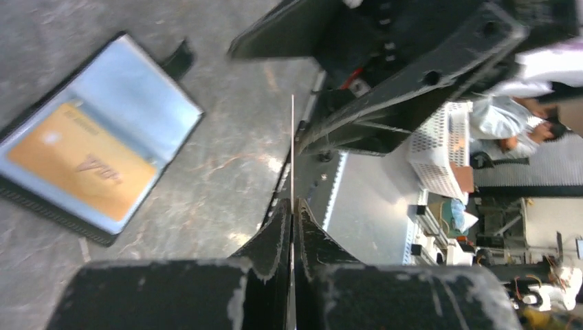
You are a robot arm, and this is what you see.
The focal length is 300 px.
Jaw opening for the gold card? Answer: roughly 53 mm
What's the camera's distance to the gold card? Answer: roughly 217 mm
